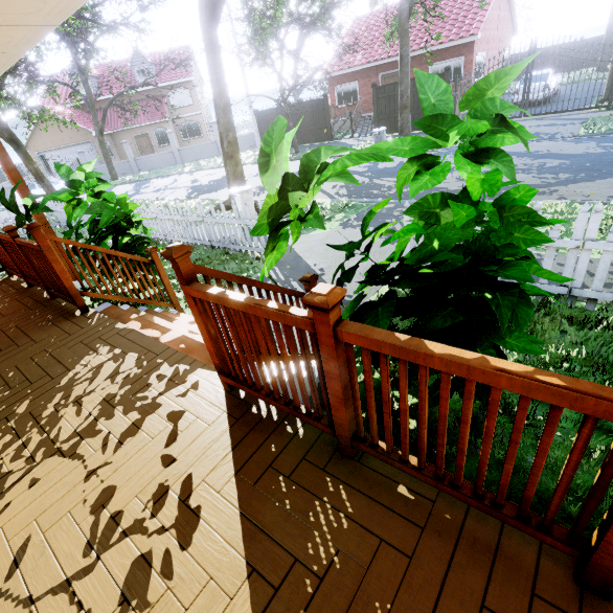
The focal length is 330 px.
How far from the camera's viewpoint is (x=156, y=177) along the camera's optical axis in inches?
943

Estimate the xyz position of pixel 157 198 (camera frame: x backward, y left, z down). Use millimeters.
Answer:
(-16680, 7486, -5422)

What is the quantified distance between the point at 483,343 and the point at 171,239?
27.7 feet

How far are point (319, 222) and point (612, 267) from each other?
4330mm

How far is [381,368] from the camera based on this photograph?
1.42m

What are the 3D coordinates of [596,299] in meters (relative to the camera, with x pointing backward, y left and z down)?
(-3.89, -3.29, -0.08)

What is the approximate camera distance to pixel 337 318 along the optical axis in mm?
1452

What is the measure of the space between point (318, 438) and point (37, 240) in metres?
3.82

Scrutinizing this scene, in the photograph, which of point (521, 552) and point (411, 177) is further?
point (411, 177)

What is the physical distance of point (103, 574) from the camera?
1.60 m

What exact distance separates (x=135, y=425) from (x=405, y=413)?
198 centimetres

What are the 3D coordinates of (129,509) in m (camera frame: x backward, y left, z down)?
(-1.87, 1.02, 1.16)

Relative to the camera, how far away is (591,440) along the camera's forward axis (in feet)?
8.47

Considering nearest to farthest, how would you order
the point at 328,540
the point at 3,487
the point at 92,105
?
the point at 328,540, the point at 3,487, the point at 92,105

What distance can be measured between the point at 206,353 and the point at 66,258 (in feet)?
7.76

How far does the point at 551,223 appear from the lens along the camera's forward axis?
1983 mm

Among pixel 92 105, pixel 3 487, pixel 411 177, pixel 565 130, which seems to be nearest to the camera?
pixel 3 487

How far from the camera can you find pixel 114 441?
2313 millimetres

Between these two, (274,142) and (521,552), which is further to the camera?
(274,142)

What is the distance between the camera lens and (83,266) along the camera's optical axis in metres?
5.41

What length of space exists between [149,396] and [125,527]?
1.03 metres

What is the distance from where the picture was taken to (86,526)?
5.98 ft

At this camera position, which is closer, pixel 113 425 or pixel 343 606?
pixel 343 606
